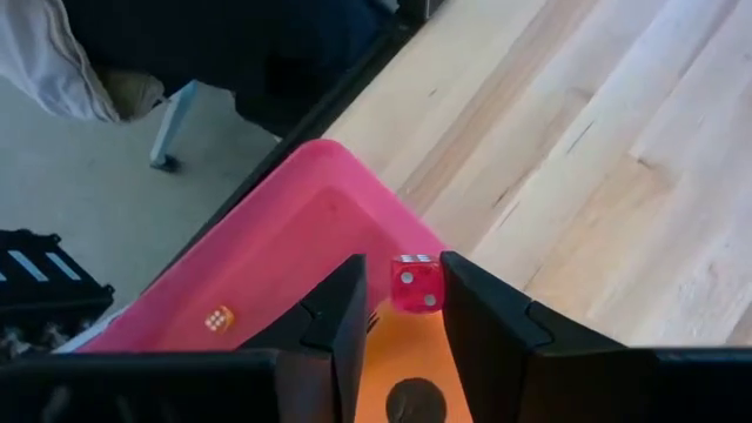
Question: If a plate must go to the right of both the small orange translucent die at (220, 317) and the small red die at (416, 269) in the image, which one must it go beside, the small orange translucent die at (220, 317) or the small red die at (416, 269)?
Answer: the small red die

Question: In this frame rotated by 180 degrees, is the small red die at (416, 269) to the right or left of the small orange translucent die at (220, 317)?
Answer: left

